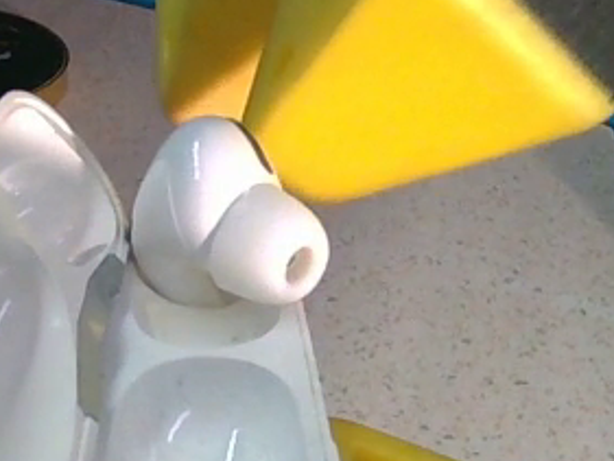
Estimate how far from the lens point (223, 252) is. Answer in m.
0.077
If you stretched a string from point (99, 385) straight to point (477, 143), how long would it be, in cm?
5.3
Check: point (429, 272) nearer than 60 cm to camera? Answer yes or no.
yes
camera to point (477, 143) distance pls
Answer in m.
0.100
